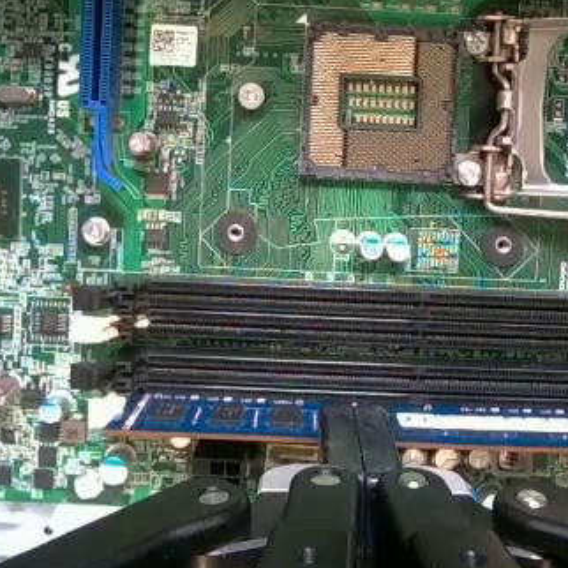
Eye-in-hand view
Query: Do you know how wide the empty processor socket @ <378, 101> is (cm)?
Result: 3.9 cm.
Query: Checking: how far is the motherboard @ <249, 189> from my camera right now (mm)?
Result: 195 mm.
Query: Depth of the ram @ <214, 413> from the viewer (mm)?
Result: 185 mm.
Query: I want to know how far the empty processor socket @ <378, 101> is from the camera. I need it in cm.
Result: 19.3 cm.
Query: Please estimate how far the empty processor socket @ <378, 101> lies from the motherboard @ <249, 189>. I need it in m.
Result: 0.043 m.
